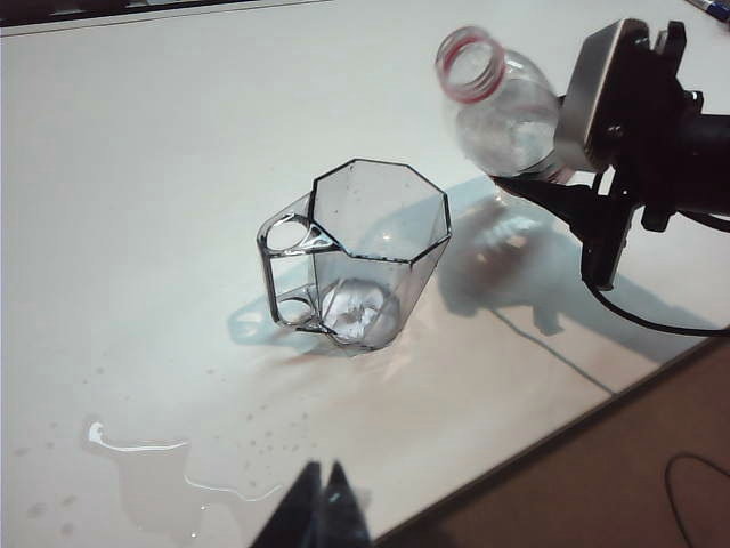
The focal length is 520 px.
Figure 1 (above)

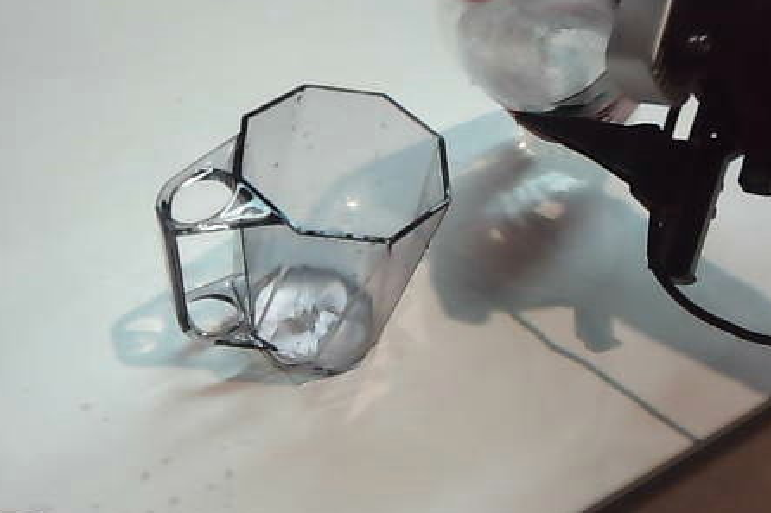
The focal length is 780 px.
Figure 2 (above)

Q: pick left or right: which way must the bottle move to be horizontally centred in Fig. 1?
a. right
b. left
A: b
